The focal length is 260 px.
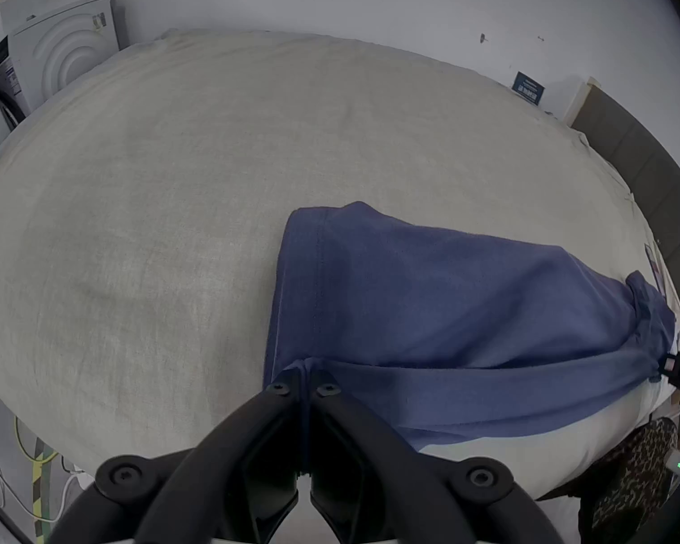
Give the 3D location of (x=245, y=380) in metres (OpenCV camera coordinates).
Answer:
(-0.045, 0.055, 0.112)

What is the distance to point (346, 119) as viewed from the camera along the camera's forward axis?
0.822 feet

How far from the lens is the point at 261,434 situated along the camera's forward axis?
64mm

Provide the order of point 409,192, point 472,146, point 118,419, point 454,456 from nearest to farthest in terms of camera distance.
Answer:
point 118,419, point 454,456, point 409,192, point 472,146

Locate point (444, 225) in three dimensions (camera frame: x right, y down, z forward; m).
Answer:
(0.085, -0.037, 0.194)

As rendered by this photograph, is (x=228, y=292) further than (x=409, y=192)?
No

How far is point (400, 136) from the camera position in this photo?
0.829ft

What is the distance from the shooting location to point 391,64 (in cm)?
45.1

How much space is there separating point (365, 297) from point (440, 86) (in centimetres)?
53.2

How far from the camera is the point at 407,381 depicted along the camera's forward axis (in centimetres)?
12.1

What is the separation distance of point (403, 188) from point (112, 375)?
246 mm

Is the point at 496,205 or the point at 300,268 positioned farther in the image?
the point at 496,205

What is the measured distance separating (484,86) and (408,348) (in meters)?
0.908

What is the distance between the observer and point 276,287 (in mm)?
136

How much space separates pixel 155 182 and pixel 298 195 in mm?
122

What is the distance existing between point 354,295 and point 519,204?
0.244 meters

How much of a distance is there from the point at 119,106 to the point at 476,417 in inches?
20.81

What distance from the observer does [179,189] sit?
0.535 feet

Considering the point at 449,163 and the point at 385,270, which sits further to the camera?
the point at 449,163

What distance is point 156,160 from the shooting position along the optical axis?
17.5 centimetres

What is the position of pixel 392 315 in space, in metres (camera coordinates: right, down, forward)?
(0.029, 0.024, 0.138)

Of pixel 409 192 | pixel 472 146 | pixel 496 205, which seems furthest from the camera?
pixel 472 146

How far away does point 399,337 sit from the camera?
0.135 m
